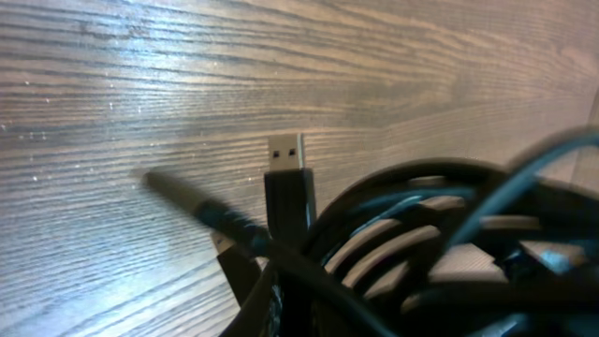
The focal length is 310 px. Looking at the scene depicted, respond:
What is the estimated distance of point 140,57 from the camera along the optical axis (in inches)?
6.02

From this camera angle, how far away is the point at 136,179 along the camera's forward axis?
166 mm

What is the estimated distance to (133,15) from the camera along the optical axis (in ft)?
0.48

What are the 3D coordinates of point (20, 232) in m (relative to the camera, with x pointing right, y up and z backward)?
(-0.133, -0.030, -0.143)

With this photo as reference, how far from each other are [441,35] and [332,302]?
0.971 feet

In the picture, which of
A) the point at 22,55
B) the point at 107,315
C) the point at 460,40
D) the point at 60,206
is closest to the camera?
the point at 22,55

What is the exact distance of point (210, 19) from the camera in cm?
16.7

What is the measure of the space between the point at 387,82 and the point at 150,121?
18.8cm

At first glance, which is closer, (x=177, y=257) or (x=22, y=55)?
(x=22, y=55)

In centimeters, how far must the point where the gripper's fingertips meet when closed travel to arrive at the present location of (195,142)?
11.5

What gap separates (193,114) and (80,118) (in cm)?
5.4

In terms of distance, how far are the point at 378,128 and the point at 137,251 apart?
8.09 inches

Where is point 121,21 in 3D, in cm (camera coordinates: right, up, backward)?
(-8.6, 7.1, -14.5)

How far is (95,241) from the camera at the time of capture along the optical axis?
163 millimetres

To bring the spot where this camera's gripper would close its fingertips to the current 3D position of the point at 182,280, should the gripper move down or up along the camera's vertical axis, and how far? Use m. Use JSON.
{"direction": "down", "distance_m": 0.039}

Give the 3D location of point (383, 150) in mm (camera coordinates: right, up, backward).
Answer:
(76, 17, -280)

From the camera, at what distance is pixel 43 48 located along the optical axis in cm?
13.1

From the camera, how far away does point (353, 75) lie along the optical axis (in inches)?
9.29

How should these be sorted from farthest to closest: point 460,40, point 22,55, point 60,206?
point 460,40 → point 60,206 → point 22,55

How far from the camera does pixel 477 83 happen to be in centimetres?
34.4

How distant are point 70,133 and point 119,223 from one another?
0.05m

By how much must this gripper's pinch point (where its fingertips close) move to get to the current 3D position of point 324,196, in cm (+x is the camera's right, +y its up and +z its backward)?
(2.1, 1.1, -15.5)

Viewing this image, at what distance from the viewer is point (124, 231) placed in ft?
0.56

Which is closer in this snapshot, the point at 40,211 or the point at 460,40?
the point at 40,211

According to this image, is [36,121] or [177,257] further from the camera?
[177,257]

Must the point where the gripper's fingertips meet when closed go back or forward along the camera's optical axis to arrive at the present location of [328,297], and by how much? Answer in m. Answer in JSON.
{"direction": "back", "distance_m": 0.026}
